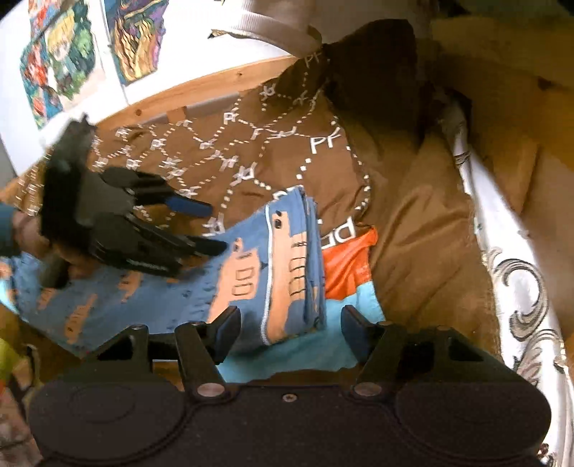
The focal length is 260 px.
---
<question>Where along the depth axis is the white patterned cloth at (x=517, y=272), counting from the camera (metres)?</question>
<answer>0.148</answer>
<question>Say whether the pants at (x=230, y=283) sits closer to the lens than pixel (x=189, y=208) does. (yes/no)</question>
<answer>yes</answer>
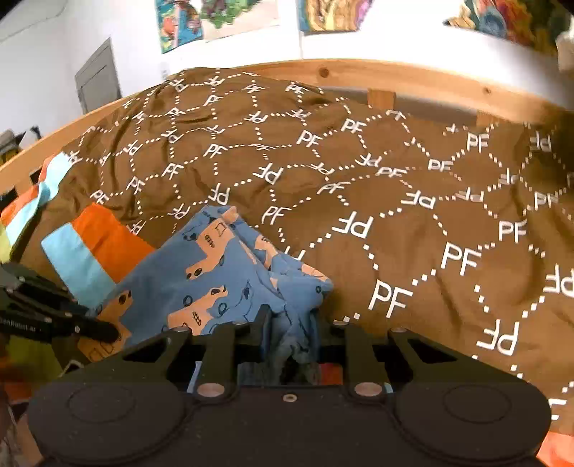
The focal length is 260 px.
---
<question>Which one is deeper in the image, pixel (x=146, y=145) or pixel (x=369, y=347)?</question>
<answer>pixel (x=146, y=145)</answer>
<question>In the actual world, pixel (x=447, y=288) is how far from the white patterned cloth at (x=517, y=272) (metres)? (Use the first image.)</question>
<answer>0.081</answer>
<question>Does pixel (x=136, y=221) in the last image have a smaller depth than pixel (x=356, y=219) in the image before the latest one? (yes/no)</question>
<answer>no</answer>
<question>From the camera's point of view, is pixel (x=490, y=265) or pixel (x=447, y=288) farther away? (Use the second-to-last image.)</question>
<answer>pixel (x=490, y=265)</answer>
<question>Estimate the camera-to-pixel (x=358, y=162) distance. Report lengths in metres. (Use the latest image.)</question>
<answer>0.357</answer>
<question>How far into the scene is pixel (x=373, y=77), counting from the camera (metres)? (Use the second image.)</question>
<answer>0.369</answer>
